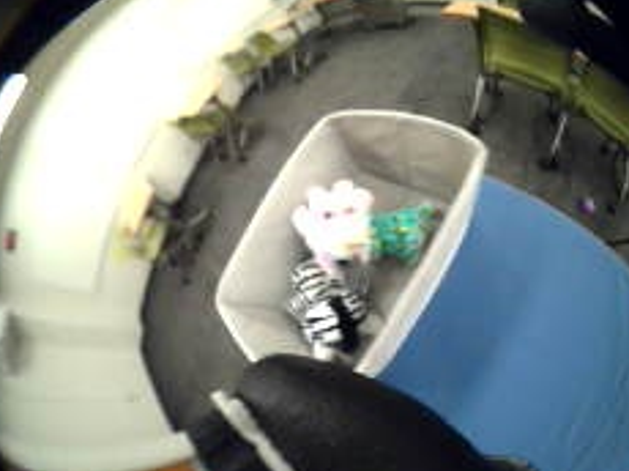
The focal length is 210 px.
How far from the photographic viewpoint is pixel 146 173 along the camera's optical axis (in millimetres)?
1878

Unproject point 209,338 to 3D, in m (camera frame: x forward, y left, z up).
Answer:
(1.432, 0.830, -0.801)

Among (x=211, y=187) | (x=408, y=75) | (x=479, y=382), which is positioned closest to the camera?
(x=479, y=382)

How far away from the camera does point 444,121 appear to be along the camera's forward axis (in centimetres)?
120.1

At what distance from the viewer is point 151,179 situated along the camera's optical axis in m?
1.951

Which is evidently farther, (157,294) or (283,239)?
(157,294)

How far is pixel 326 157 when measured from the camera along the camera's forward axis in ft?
1.140

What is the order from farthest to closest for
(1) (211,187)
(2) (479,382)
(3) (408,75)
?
(1) (211,187) → (3) (408,75) → (2) (479,382)

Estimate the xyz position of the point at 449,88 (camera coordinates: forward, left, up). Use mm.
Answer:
(1272, -1033, 1141)

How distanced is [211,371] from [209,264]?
0.887 m

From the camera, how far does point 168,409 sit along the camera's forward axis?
4.600ft

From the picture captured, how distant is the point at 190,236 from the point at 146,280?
1.193 m

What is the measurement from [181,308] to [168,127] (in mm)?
1948

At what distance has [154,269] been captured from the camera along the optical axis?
2.161m

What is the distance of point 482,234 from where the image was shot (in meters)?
0.301

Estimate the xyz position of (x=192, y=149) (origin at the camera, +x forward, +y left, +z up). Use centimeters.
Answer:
(223.0, 143.4, 106.7)

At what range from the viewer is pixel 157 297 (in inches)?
77.36

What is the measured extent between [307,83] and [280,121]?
23.37 inches

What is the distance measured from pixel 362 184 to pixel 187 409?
223.8 cm

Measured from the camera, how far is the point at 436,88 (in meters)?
1.323

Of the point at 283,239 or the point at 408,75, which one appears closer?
the point at 283,239

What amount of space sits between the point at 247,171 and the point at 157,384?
245.2 centimetres

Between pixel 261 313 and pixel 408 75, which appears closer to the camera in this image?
pixel 261 313
